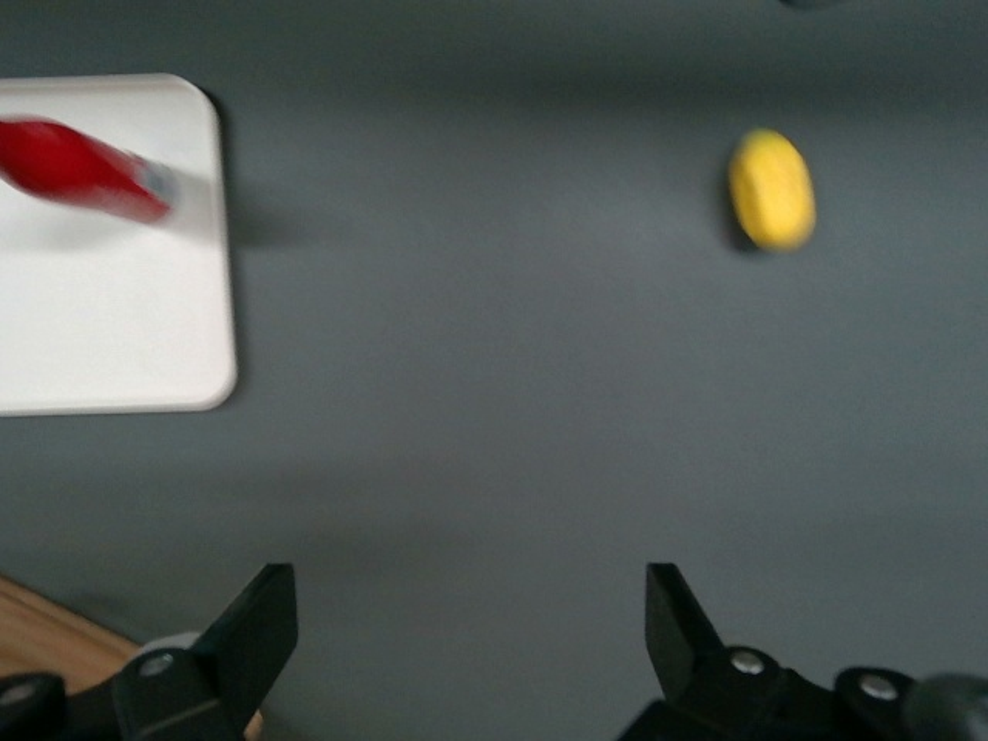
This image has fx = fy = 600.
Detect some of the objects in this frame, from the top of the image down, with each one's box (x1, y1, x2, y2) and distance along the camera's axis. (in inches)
white tray: [0, 76, 236, 415], 19.3 in
red bottle: [0, 119, 174, 222], 14.4 in
yellow lemon: [729, 130, 815, 252], 17.4 in

